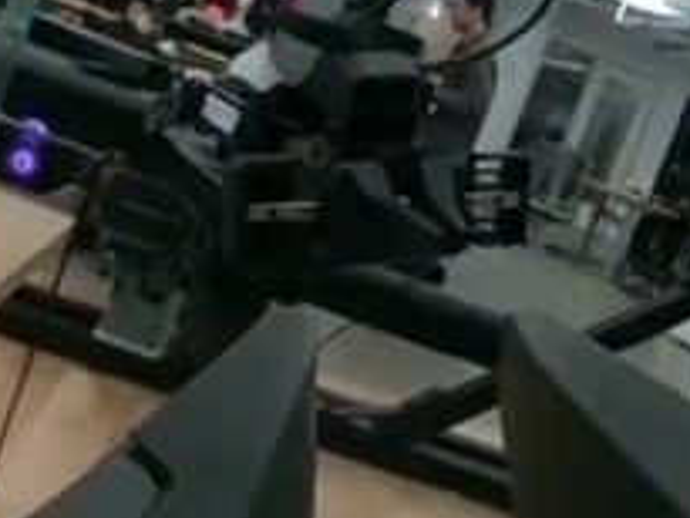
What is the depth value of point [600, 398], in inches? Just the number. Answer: 3.4
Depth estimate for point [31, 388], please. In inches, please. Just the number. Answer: 28.6
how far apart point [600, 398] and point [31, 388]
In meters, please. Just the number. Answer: 0.683
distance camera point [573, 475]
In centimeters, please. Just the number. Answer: 8.7
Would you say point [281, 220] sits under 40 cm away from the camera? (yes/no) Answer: no
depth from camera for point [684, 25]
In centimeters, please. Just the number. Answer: 461.9
